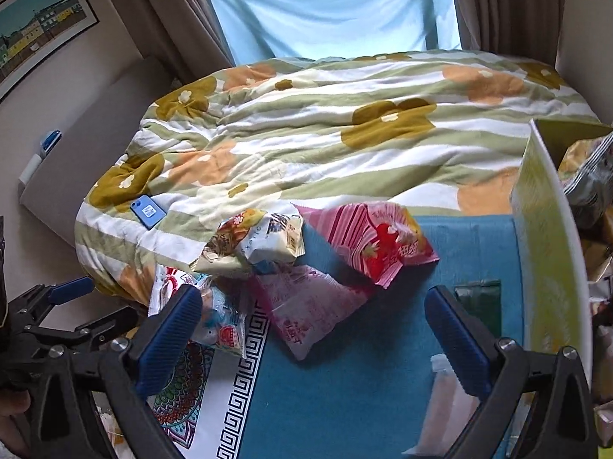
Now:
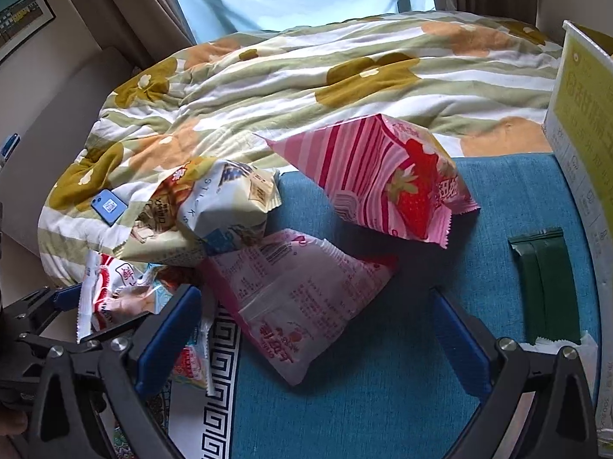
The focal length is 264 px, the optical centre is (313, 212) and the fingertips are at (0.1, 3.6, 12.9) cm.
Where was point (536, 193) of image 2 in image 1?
[487, 251]
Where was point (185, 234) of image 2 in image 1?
[240, 260]
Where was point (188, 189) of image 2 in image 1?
[245, 231]
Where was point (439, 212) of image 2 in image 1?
[392, 267]
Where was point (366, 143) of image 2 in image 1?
[356, 223]
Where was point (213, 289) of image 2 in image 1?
[255, 296]
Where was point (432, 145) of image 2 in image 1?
[403, 220]
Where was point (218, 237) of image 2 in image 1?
[264, 264]
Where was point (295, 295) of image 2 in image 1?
[307, 304]
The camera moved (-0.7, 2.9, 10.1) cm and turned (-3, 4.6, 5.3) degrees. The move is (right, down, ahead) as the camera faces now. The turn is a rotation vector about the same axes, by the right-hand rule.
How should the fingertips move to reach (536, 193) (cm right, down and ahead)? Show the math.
In image 1: (487, 251)
Lens distortion: too large to triangulate
Depth: about 15.8 cm
Right of the camera: about 18.4 cm
Down from the camera: about -1.5 cm
From the fingertips = (right, down, depth) - fingertips = (18.4, -1.5, 15.8) - (0.1, 3.6, 12.9) = (18.3, -5.1, 2.9) cm
Between the fingers? no
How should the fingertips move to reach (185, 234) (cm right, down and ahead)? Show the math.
In image 1: (240, 260)
Lens distortion: too large to triangulate
Depth: about 16.2 cm
Right of the camera: about -8.6 cm
Down from the camera: about 1.5 cm
From the fingertips = (right, down, depth) - fingertips = (-8.6, 1.5, 16.2) - (0.1, 3.6, 12.9) = (-8.7, -2.1, 3.3) cm
Between the fingers? no
